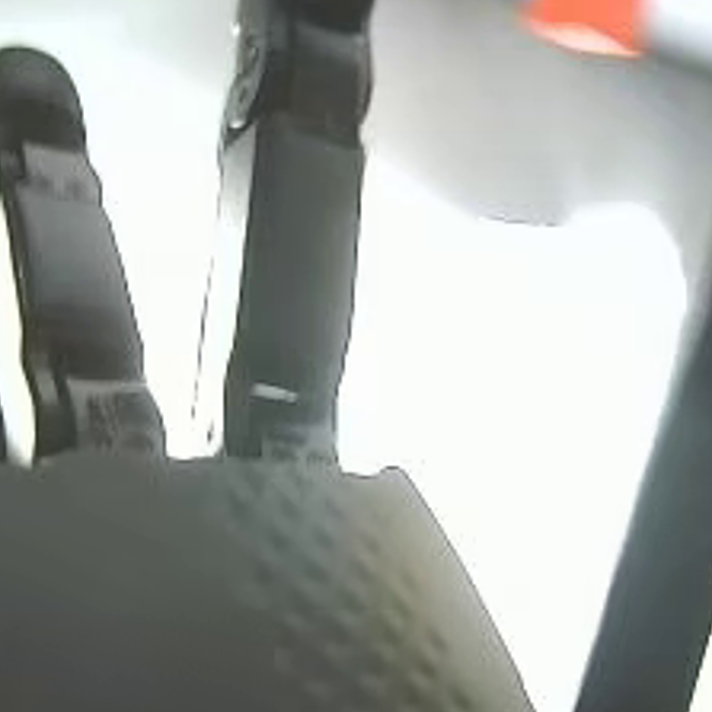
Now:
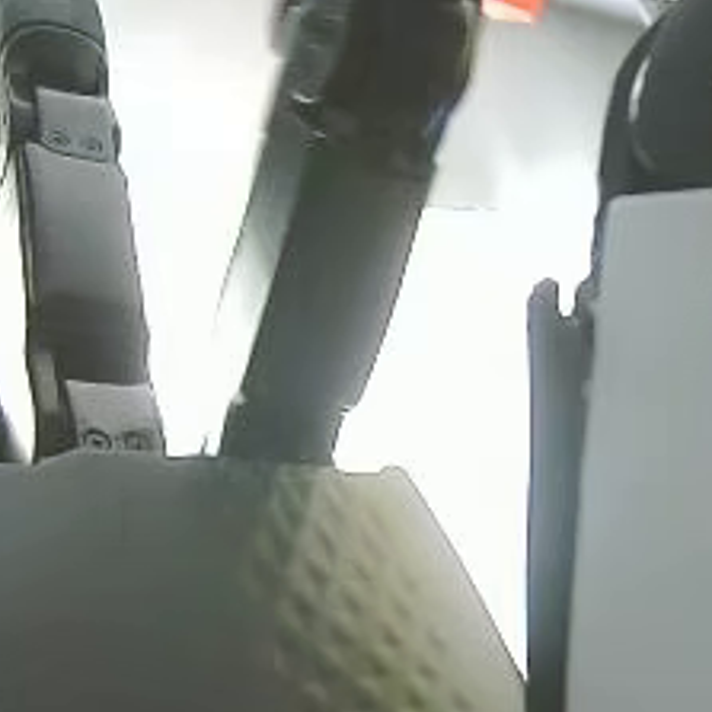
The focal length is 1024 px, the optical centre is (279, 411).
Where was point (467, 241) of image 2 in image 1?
[546, 267]
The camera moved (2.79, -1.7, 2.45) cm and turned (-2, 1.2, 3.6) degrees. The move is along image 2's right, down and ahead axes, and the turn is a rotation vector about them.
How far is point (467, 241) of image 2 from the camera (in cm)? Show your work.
Match in image 1: (546, 267)
Lens distortion: small
Without the rotation = (546, 267) rotated by (2, -1.2, -3.6) degrees = (514, 215)
Shift in x = 514 - 467 = 47 px
Pixels from centre = 514 - 279 = 235 px
Depth = (focal length * move right - pixels from centre * move ahead) / shift = (1024 * 2.79 - 235 * 2.45) / 47 = (2856.96 - 575.75) / 47 = 2281.21 / 47 = 48.5 cm
